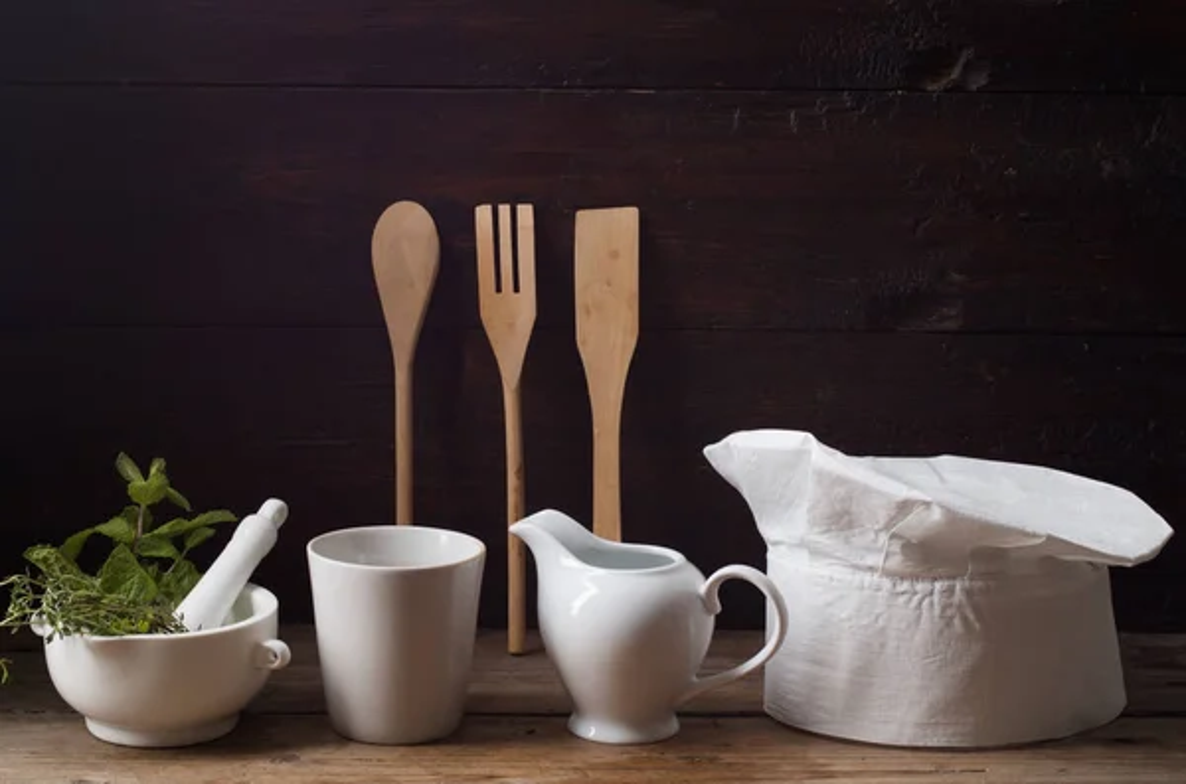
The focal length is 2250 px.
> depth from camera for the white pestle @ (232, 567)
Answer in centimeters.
135.3 centimeters.
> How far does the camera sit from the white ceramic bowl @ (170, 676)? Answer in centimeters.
127.3 centimeters.
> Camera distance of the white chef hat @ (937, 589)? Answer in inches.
50.9 inches.
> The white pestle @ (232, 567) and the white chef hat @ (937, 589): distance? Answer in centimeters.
42.0 centimeters.
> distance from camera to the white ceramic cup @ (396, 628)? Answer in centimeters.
128.8 centimeters.
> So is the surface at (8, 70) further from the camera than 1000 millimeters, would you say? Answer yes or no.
Yes.
